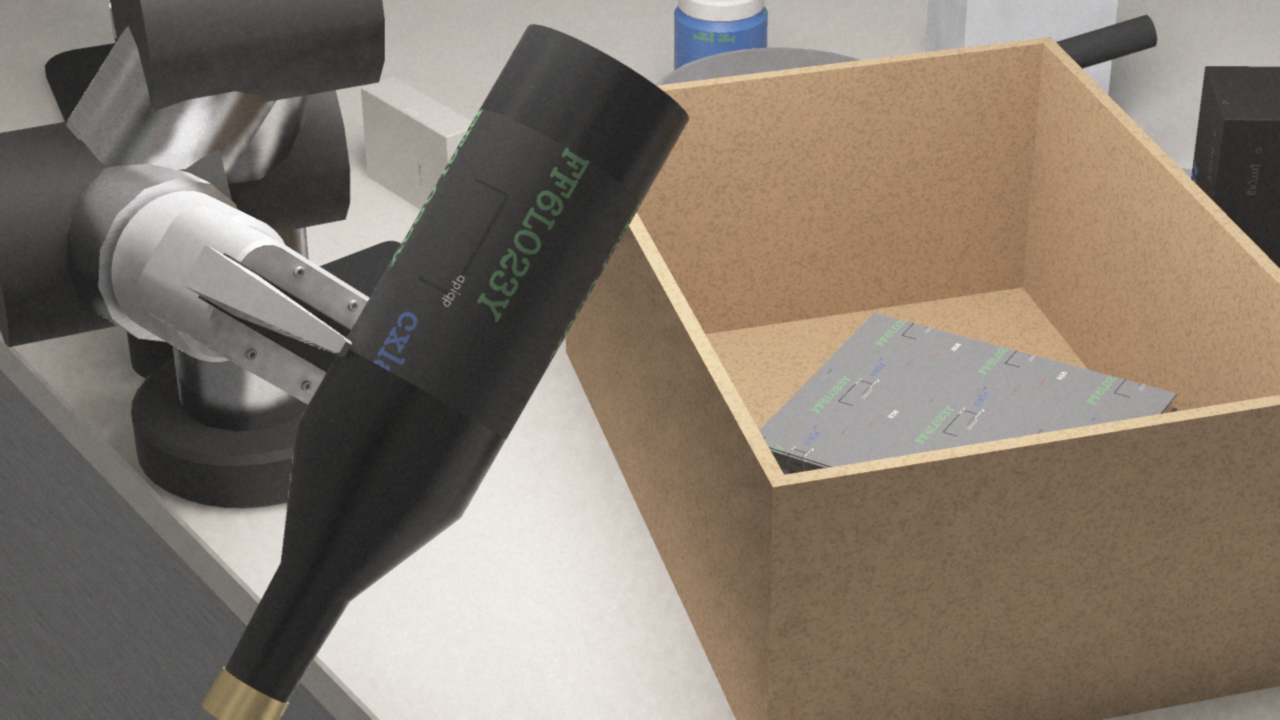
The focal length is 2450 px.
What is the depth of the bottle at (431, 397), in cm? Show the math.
Physical size ≈ 7.1 cm
Edges: (349, 350), (505, 440)
Size in pixels = √((505 - 349)² + (440 - 350)²) = 180 px
Depth = focal length · physical size / size in pixels = 2450 · 7.1 / 180 = 96.6 cm
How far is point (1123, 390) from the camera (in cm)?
124.1
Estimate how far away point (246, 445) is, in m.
1.336
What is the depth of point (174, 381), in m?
1.392
